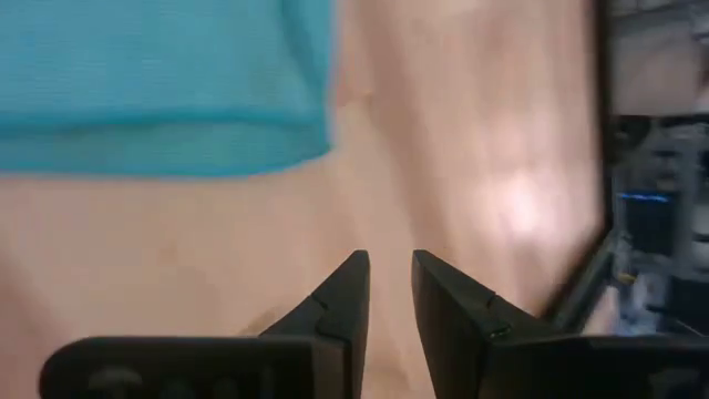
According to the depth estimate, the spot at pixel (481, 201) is 298 millimetres from the camera.
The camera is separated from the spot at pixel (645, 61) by 2980 millimetres.
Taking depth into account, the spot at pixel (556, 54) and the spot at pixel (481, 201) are 191 millimetres apart.
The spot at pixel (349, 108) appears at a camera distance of 202 millimetres.
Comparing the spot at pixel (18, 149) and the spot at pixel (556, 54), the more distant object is the spot at pixel (556, 54).
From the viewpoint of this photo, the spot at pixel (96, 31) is 123 millimetres away.
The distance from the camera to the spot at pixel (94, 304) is 134 millimetres.
